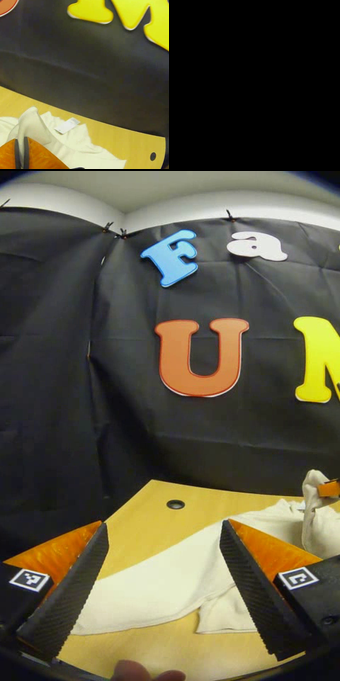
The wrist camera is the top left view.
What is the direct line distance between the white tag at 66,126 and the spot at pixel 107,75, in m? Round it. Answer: 0.22 m
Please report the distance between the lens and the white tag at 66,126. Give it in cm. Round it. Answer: 39 cm
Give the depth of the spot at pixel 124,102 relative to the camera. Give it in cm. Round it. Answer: 41 cm
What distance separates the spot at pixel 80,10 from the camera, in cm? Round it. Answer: 30 cm
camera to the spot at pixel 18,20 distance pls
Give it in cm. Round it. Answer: 31 cm
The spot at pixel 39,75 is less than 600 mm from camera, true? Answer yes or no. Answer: yes
